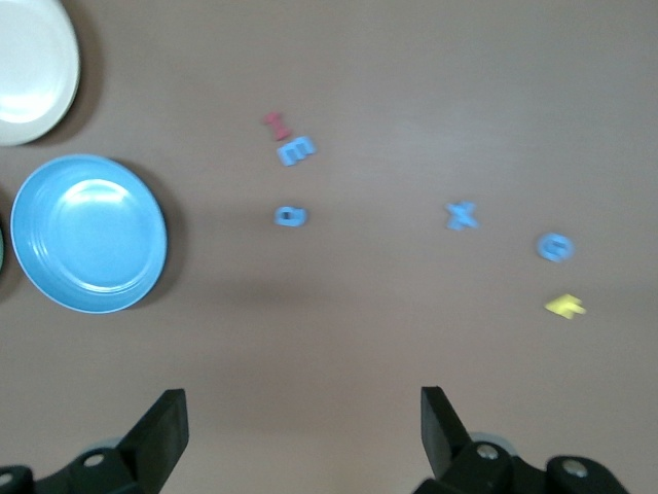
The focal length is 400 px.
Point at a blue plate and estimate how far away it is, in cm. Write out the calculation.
Position in the image: (87, 221)
Edges: (88, 155), (88, 312)
Size in the image = 312 - 155 = 157 px
Physical size ~ 19.8 cm
Depth = focal length * physical size / size in the image = 400 * 19.8 / 157 = 50.4 cm
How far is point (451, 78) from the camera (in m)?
0.457
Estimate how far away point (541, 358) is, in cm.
51.1
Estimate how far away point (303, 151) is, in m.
0.481
